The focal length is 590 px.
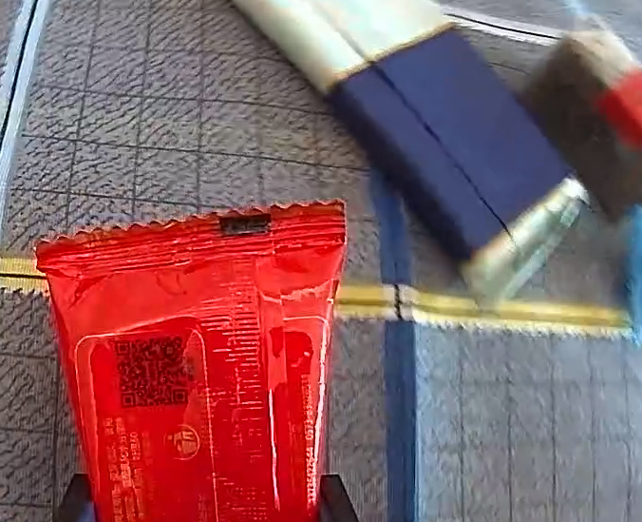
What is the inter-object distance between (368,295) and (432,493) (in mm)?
60

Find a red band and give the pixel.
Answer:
(639, 108)

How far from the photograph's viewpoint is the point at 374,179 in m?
0.18

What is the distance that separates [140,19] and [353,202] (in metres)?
0.09

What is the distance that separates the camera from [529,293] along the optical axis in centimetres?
18.7

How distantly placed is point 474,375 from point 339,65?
0.10 metres

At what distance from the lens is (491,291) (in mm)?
177

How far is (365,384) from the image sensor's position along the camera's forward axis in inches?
6.32

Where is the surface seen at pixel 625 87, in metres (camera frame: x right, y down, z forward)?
(0.108, -0.063, 0.179)

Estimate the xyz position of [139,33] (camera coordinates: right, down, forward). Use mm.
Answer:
(-57, -77, 178)

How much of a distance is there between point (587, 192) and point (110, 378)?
175 mm

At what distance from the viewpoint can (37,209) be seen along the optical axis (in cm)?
15.0

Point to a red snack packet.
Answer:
[208, 427]

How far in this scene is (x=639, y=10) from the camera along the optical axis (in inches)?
10.75

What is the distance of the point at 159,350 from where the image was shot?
4.38 inches

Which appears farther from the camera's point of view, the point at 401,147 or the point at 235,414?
the point at 401,147

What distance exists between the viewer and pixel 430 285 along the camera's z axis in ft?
0.58

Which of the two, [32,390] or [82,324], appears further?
[32,390]

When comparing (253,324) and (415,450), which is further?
(415,450)
